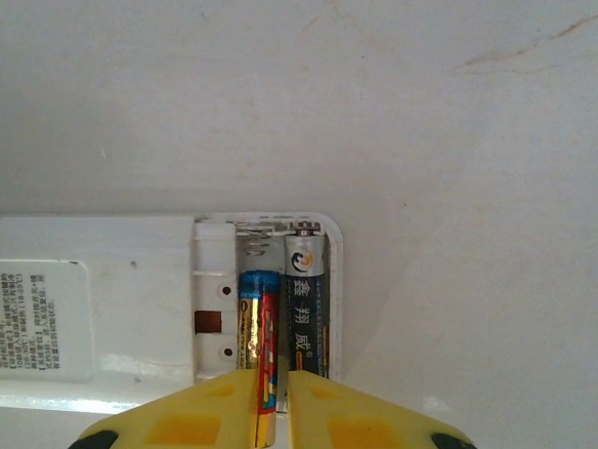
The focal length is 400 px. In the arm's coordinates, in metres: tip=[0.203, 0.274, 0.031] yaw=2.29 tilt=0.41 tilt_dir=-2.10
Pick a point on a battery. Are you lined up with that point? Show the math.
Battery: pixel (257, 284)
Going straight down, the gripper lands at: (275, 384)
Gap right in the picture ≈ -0.005 m
Gap up in the picture ≈ 0.024 m
Picture right, in the arm's axes = (cos(yaw), sin(yaw)) = (cos(2.29), sin(2.29)) = (-0.659, 0.752)
Picture up, in the arm's axes = (-sin(yaw), cos(yaw)) = (-0.752, -0.659)
Move = gap right × picture right + gap up × picture up = -0.005 × (-0.659, 0.752) + 0.024 × (-0.752, -0.659) = (-0.015, -0.020) m
New position = tip + move = (0.203, 0.274) + (-0.015, -0.020) = (0.188, 0.254) m
Length of the move = √((-0.015)² + (-0.020)²) = 0.025 m
Lined up (within 0.02 m)? 0.025 ≥ 0.02, so no
